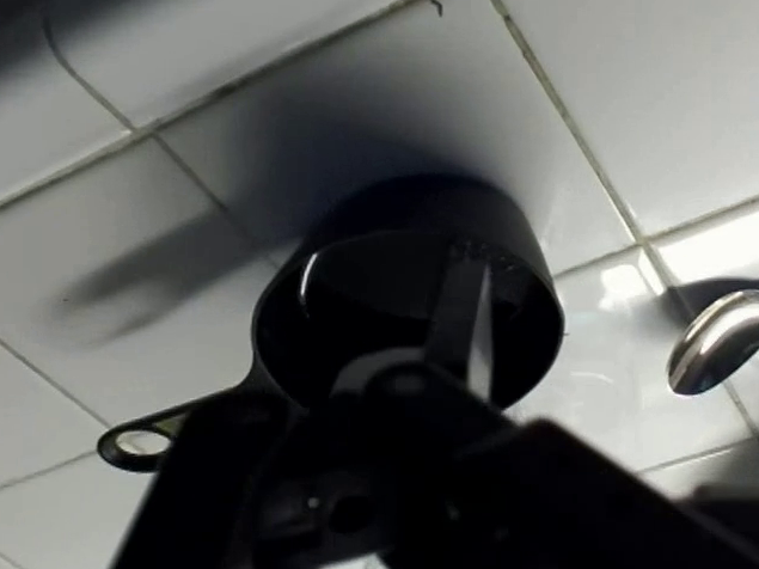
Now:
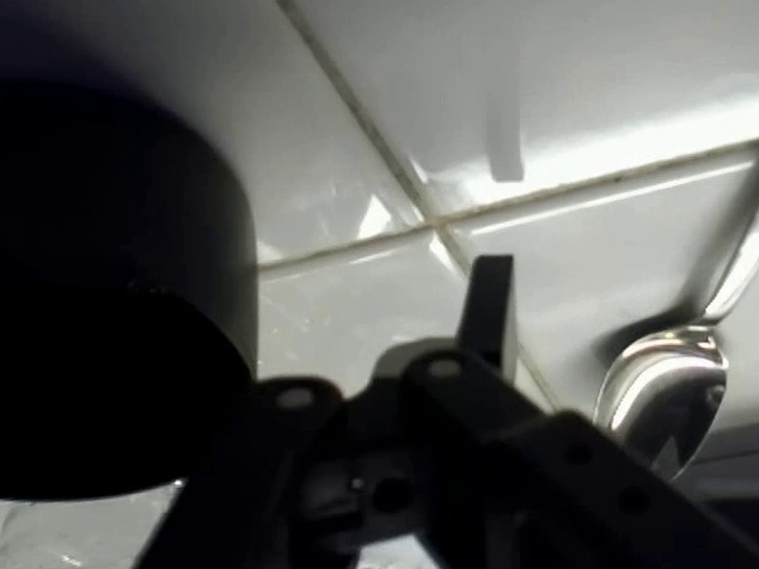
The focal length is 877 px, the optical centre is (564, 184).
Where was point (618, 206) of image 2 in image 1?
[756, 220]
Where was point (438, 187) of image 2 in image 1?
[644, 220]
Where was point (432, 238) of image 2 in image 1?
[640, 251]
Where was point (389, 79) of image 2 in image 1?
[618, 153]
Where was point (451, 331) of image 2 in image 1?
[651, 322]
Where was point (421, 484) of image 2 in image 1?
on the gripper
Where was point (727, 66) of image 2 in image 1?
out of view
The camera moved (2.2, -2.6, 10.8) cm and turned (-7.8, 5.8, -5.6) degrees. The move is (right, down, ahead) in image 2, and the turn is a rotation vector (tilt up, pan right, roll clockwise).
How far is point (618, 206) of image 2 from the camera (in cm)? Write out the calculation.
In image 1: (756, 220)
Lens distortion: small
With the camera's turn undone = (756, 220) rotated by (7.8, -5.8, 5.6) degrees = (666, 115)
Parallax in y = 115 - 206 = -91 px
Pixels from centre = 115 - 184 = -69 px
Depth = (focal length * move down - pixels from centre * move ahead) / parallax = (877 * (-2.6) - (-69) * 10.8) / (-91) = (-2280.2 - (-745.2)) / (-91) = -1535 / (-91) = 16.9 cm
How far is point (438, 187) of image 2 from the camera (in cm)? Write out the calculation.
In image 1: (644, 220)
Lens distortion: small
With the camera's turn undone = (644, 220) rotated by (7.8, -5.8, 5.6) degrees = (557, 104)
Parallax in x = 557 - 438 = 119 px
Pixels from centre = 557 - 564 = -7 px
Depth = (focal length * move right - pixels from centre * move ahead) / parallax = (877 * 2.2 - (-7) * 10.8) / 119 = (1929.4 - (-75.6)) / 119 = 2005 / 119 = 16.8 cm
